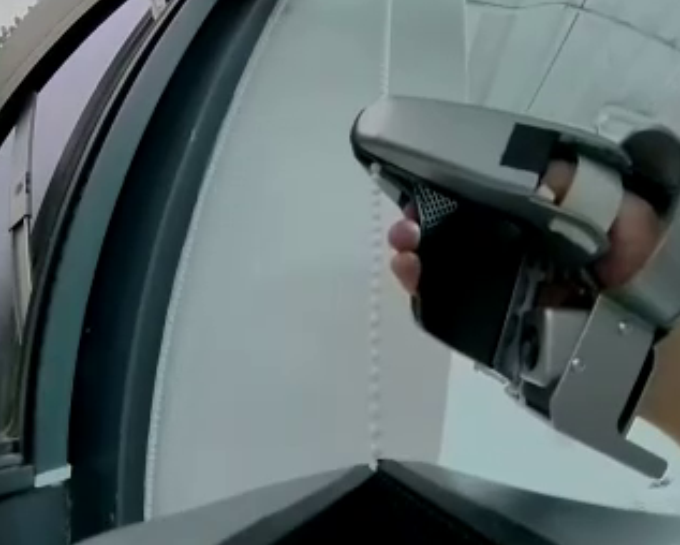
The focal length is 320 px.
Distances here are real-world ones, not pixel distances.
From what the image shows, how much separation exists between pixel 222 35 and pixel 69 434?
0.396m

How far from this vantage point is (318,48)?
1.062 ft

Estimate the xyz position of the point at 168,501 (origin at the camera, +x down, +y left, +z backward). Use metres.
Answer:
(0.184, 0.146, -0.213)

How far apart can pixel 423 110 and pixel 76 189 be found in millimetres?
239

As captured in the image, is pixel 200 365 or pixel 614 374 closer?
pixel 614 374

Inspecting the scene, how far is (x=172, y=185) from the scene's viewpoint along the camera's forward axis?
0.249 meters

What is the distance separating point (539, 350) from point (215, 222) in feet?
0.858

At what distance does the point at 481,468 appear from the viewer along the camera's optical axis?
56.47 inches

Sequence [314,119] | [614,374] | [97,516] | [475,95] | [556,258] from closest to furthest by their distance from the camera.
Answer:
[614,374]
[556,258]
[97,516]
[314,119]
[475,95]

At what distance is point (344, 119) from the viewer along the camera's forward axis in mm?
291

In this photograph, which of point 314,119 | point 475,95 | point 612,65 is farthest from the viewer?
point 475,95

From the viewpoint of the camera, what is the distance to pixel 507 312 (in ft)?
0.445

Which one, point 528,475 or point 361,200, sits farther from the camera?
point 528,475

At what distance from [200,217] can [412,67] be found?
0.825 feet

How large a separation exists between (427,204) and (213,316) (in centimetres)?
19.1

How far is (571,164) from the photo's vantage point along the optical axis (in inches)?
3.84

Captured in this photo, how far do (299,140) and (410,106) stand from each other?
191 mm

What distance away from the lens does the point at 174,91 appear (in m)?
0.281

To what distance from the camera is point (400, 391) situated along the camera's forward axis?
0.216 m

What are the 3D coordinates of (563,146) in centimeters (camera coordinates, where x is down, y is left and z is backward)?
(-4.6, -7.7, -9.7)

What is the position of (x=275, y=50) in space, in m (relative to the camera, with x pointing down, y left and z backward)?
(-0.249, 0.073, -0.330)

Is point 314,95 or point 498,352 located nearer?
point 498,352

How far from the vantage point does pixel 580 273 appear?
0.111m
